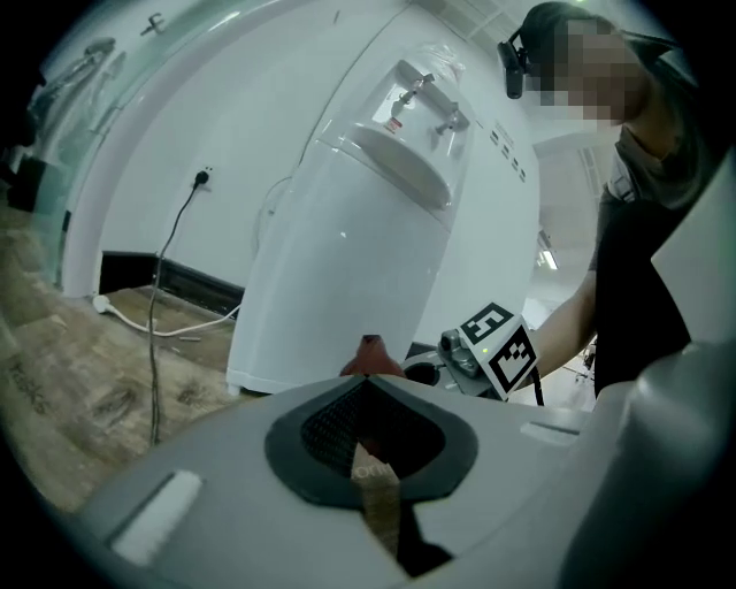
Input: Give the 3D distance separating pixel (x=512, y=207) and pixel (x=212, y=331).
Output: 153.5 centimeters
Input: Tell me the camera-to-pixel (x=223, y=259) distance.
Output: 41.5 centimeters
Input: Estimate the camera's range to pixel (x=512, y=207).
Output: 85.8 centimeters
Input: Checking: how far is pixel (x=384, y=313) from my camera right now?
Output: 28.8 centimeters
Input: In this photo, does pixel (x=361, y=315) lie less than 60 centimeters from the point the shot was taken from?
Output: yep
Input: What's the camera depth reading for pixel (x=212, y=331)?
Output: 32.8 centimeters
